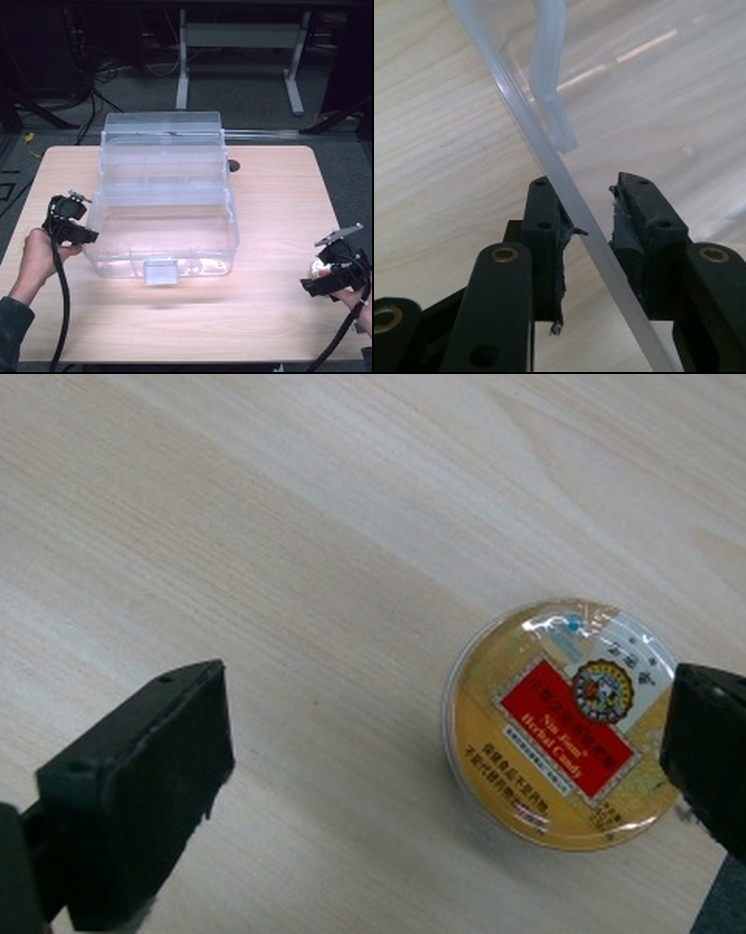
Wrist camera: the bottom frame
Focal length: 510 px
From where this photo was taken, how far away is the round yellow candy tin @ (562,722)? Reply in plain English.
I'd estimate 5.3 inches.

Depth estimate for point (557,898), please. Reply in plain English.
Roughly 6.0 inches from the viewpoint.

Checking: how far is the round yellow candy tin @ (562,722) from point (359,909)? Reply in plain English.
Just about 3.2 inches.

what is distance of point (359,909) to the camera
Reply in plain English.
Maybe 5.9 inches.

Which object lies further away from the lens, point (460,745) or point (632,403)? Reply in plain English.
It would be point (632,403).

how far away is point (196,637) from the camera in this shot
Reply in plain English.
It's roughly 6.3 inches from the lens.

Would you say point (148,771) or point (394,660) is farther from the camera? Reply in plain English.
Point (394,660) is further away.

